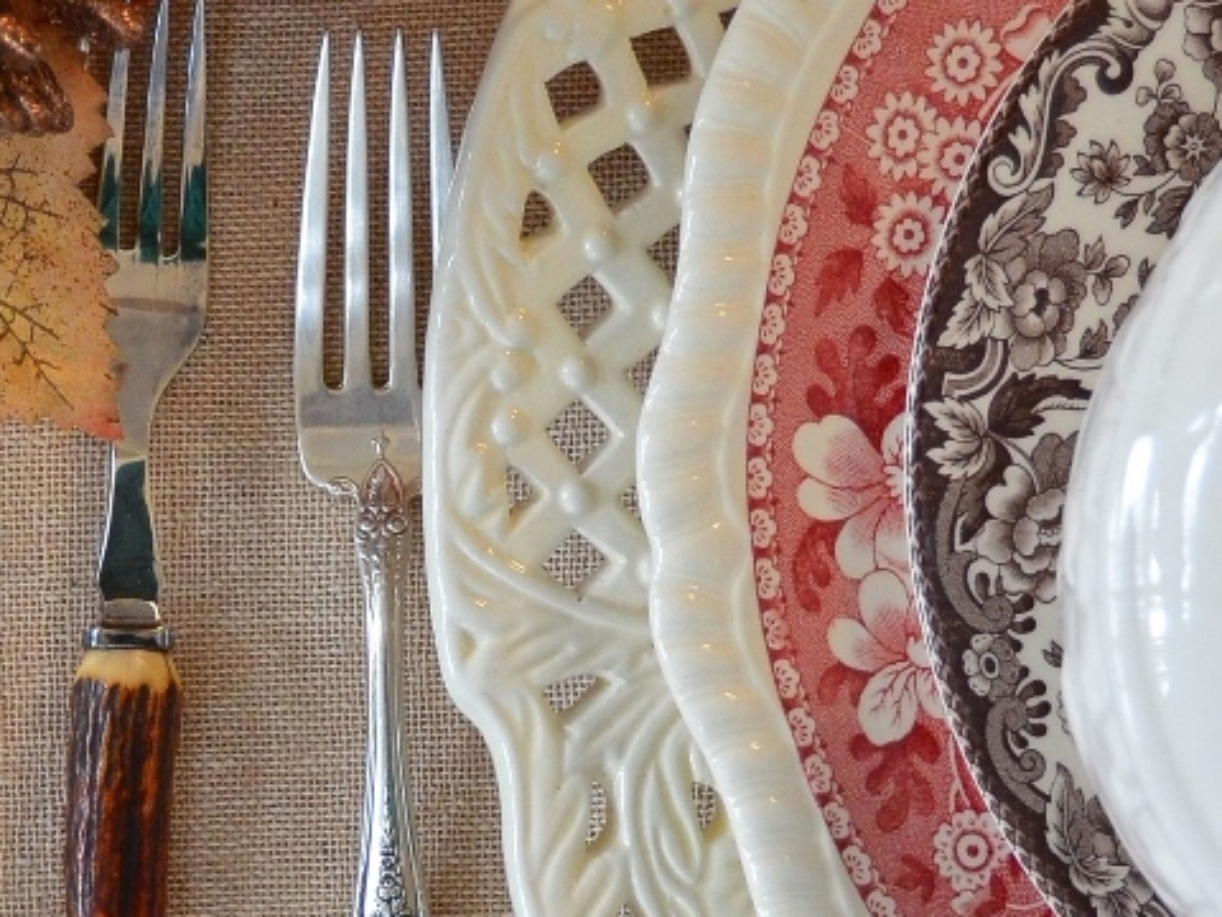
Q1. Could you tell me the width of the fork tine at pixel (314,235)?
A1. The estimated width of the fork tine at pixel (314,235) is 0.003 metres.

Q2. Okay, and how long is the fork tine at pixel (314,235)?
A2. At its longest, the fork tine at pixel (314,235) measures roughly 0.052 metres.

